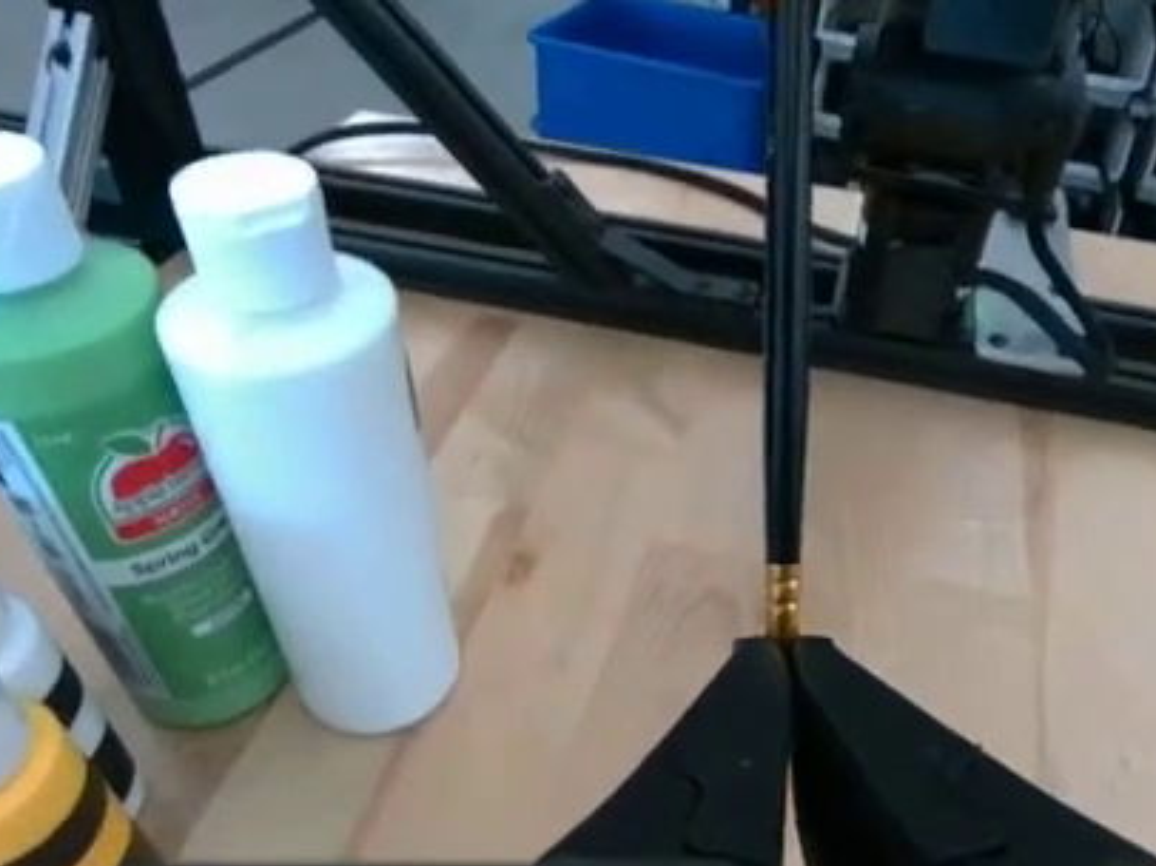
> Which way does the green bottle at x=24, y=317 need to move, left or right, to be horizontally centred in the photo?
right
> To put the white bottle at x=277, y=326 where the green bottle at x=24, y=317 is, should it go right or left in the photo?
left
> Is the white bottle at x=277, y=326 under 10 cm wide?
yes
